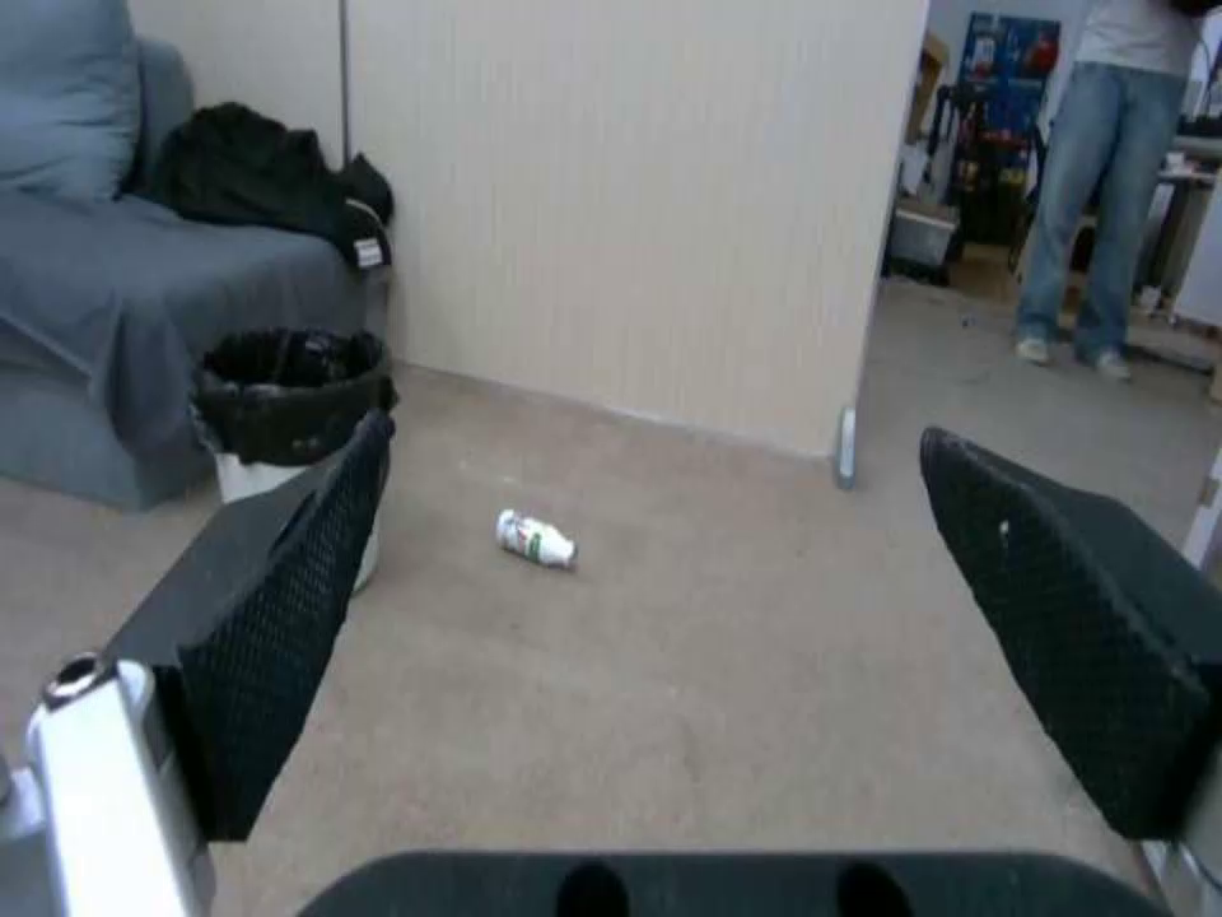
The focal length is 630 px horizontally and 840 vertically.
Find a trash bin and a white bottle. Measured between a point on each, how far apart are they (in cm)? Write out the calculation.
Trash bin: at (281, 396), depth ~ 76.8 cm
White bottle: at (523, 536), depth ~ 104.2 cm
Offset in the image plane ~ 30.3 cm
Depth offset = 104.2 - 76.8 = 27.4 cm
Distance = sqrt(offset in the image plane**2 + depth offset**2) = sqrt(30.3**2 + 27.4**2) = 40.9 cm
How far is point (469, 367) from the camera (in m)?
1.69
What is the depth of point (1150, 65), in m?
2.41
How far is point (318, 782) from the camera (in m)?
0.68
